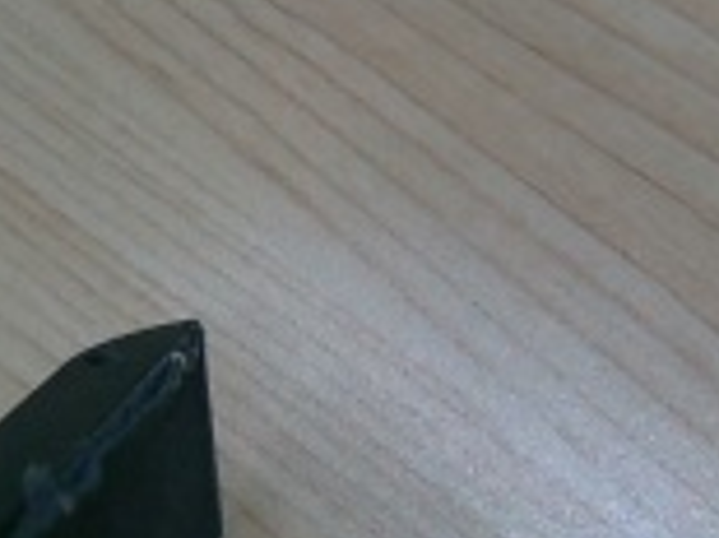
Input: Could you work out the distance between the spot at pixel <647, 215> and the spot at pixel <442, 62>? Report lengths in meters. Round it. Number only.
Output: 0.04
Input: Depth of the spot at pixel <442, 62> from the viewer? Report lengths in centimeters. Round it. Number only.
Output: 13
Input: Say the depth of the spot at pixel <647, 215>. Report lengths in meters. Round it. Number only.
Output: 0.12
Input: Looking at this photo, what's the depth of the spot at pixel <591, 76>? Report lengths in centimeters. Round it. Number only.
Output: 13
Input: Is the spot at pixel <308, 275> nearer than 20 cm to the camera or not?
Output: yes
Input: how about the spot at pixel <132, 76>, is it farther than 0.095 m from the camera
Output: yes
